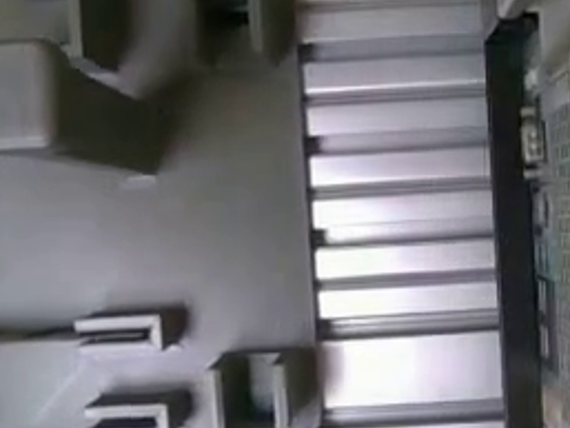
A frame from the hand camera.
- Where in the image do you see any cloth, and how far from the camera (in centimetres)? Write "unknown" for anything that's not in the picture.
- unknown
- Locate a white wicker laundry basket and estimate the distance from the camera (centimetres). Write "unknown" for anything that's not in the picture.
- unknown
- Locate a grey fixture and estimate the distance from the camera (centimetres). Write "unknown" for anything that's not in the picture.
- [114, 249], 37.1 cm
